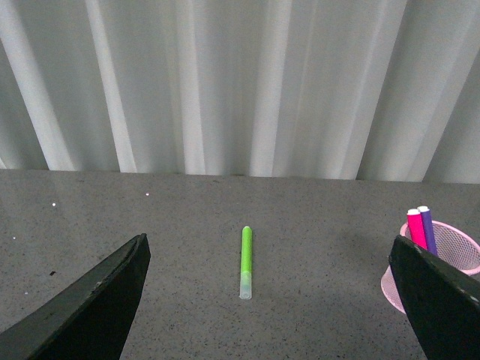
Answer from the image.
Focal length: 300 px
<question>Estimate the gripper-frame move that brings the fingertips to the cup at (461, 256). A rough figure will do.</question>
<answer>Right by 0.27 meters; down by 0.20 meters; forward by 0.20 meters.</answer>
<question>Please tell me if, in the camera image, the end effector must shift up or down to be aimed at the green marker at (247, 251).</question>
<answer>Down.</answer>
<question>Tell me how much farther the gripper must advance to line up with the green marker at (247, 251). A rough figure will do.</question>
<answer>0.27 meters.</answer>
